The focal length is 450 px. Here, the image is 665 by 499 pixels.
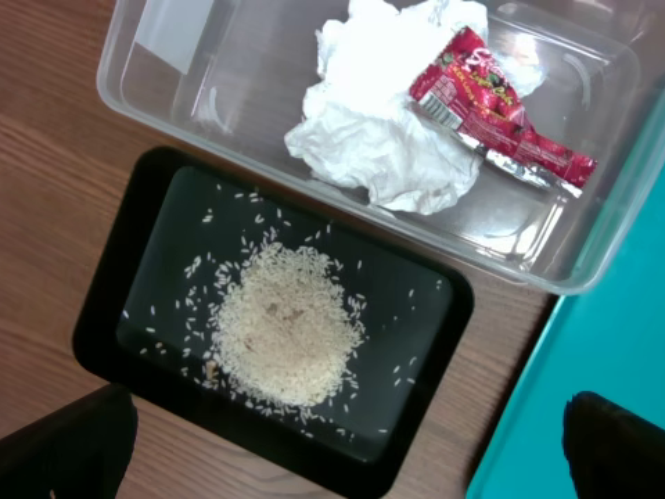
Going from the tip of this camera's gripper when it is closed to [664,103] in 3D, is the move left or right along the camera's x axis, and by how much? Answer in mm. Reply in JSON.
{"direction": "right", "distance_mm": 176}

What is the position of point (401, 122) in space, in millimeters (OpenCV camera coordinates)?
(50, -92, 325)

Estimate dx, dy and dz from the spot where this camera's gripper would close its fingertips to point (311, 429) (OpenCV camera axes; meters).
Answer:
(-0.021, 0.115, 0.278)

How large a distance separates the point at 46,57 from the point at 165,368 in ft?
0.949

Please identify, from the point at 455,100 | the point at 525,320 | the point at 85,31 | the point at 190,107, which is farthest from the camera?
the point at 85,31

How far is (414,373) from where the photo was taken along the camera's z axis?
356 mm

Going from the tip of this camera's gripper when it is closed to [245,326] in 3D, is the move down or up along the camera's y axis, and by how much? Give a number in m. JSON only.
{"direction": "down", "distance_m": 0.029}

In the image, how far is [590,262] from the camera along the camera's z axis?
242mm

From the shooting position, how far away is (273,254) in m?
0.369

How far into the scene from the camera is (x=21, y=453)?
66 mm

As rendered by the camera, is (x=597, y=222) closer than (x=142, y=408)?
Yes

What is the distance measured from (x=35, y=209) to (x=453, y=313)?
14.68 inches

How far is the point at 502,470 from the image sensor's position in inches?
13.70

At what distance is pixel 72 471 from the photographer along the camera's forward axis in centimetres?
7.7

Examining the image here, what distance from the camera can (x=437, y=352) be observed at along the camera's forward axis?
0.350 m

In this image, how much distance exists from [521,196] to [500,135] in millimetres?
56

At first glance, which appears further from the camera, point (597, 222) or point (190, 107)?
point (190, 107)

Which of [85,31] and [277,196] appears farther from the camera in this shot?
[85,31]

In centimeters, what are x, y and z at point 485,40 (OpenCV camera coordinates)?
(11.3, -15.3, 32.6)

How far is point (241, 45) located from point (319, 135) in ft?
0.346

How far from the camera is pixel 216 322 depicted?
0.380m

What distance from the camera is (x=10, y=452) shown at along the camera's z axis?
6.5 centimetres

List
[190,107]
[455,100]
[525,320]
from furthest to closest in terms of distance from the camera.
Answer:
1. [190,107]
2. [525,320]
3. [455,100]

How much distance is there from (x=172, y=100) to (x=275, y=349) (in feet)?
0.704

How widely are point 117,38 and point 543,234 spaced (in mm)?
318

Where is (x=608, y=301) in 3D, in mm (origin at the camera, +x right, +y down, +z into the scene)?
(209, 39, 328)

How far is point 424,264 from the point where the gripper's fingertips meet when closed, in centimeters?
26.4
